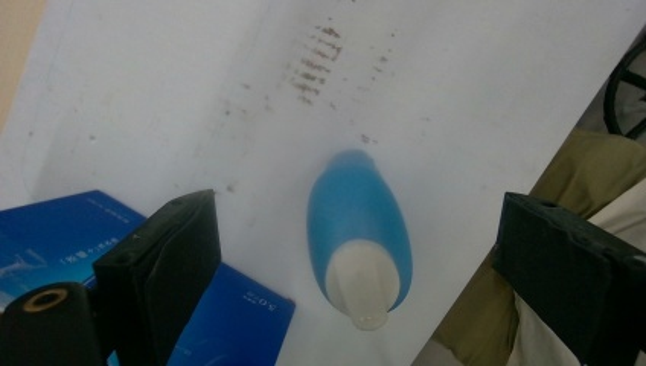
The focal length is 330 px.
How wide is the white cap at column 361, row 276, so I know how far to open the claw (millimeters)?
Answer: About 33 millimeters.
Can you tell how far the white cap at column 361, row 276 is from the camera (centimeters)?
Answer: Around 14 centimeters.
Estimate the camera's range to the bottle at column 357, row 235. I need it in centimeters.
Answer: Estimated at 16 centimeters.
